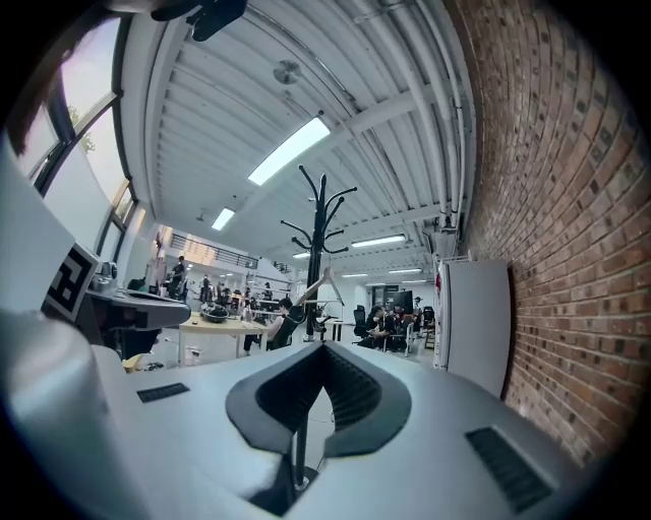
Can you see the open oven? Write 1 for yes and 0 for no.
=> 0
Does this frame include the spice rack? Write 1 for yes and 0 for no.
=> 0
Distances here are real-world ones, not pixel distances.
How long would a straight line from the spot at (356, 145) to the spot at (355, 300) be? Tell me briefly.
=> Around 3.87 m.
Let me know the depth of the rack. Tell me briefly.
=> It's roughly 0.66 m from the lens.
